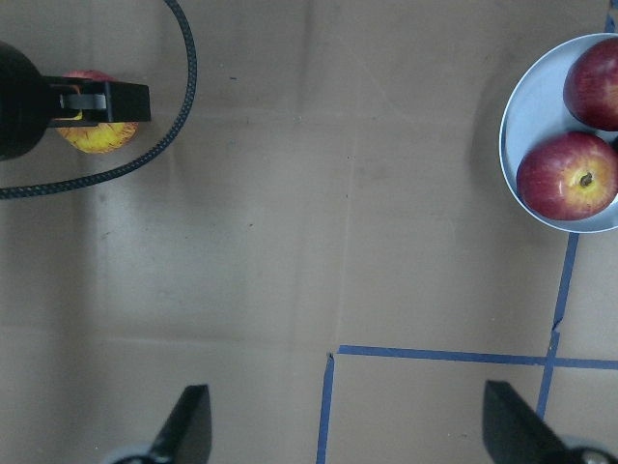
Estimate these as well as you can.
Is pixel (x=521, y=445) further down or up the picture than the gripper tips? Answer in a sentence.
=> Pixel (x=521, y=445) is further down in the picture.
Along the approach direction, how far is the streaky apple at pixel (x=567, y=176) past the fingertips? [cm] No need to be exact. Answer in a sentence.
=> The along-axis distance from the fingertips to the streaky apple at pixel (x=567, y=176) works out to 23 cm.
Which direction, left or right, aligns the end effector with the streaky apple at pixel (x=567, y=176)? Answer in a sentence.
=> Aligning the TCP with the streaky apple at pixel (x=567, y=176) requires a shift to the right.
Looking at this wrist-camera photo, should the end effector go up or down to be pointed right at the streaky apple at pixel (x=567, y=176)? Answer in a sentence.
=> In the wrist camera frame, the gripper points at the streaky apple at pixel (x=567, y=176) by going up.
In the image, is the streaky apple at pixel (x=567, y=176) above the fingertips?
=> Yes.
